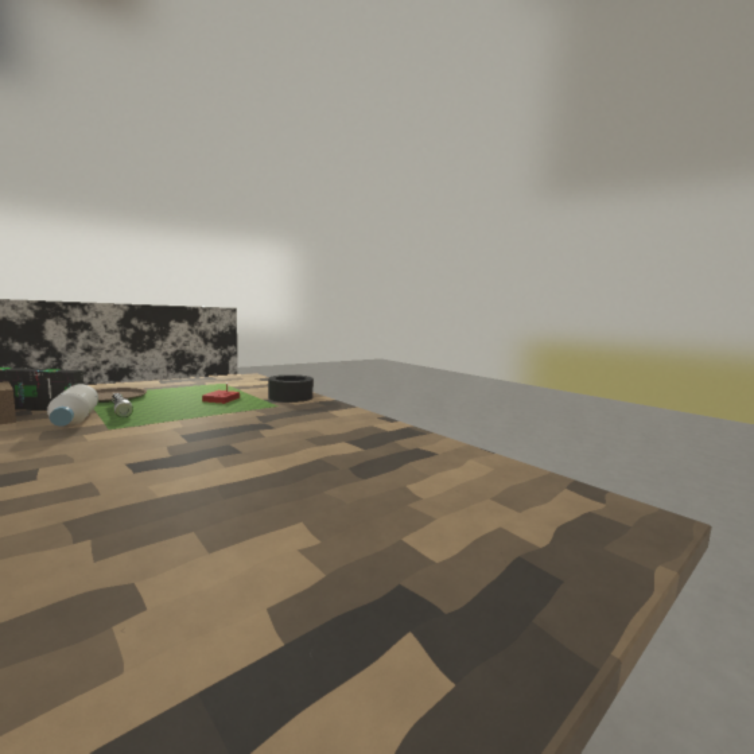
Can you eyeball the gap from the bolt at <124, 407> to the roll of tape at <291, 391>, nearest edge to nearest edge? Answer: about 11 inches
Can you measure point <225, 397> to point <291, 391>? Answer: about 6 inches
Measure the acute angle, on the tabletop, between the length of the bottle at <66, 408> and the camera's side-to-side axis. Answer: about 65 degrees
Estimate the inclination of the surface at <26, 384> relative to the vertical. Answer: about 0 degrees
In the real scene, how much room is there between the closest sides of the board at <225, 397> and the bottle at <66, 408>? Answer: about 8 inches
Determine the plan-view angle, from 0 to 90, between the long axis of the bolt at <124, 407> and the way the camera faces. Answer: about 38 degrees
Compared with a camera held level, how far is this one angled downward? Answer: about 9 degrees
